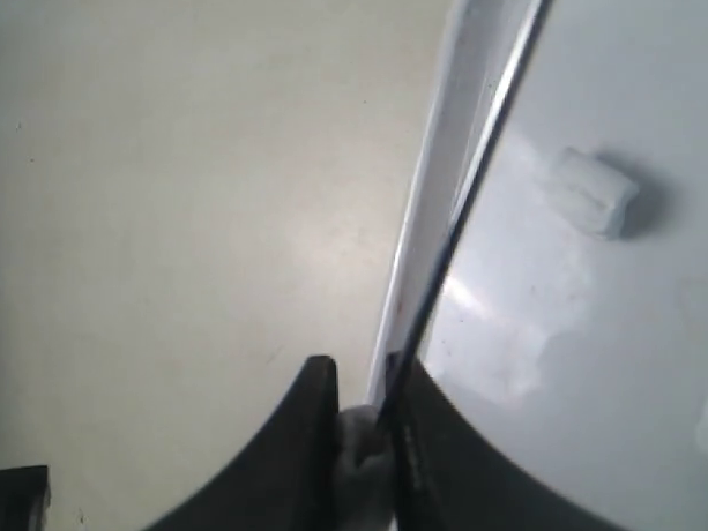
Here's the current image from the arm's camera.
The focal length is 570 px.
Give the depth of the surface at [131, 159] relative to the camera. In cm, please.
38.9 cm

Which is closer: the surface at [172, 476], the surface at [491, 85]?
the surface at [491, 85]

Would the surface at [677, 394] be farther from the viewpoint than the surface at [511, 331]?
no

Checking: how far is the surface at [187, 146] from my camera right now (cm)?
33.8 cm

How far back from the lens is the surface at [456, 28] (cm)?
19.7 cm

